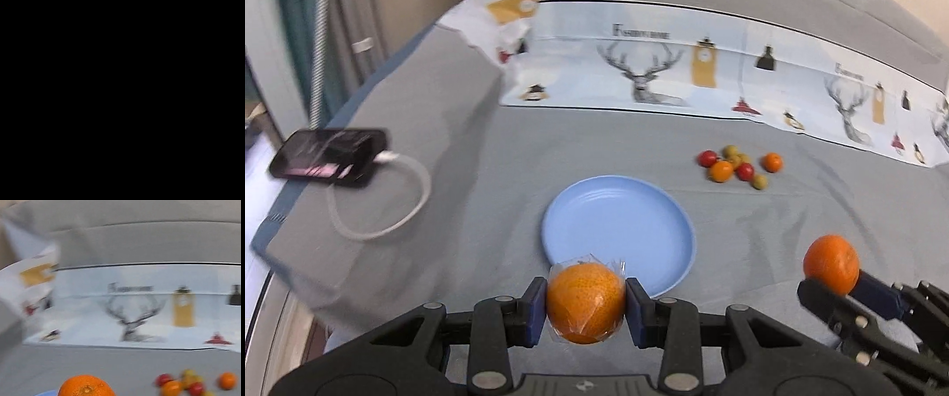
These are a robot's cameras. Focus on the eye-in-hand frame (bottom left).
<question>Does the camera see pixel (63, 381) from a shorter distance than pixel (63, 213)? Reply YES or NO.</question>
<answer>YES</answer>
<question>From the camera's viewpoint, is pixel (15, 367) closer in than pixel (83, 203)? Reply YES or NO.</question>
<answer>YES</answer>
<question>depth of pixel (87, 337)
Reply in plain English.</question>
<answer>It's about 717 mm away.</answer>
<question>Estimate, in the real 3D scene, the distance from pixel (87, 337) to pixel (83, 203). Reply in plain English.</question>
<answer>Somewhere around 406 mm.</answer>
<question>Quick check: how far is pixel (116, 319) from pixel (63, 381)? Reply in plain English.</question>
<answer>Looks like 293 mm.</answer>
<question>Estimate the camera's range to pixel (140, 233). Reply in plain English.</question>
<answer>Looks like 747 mm.</answer>
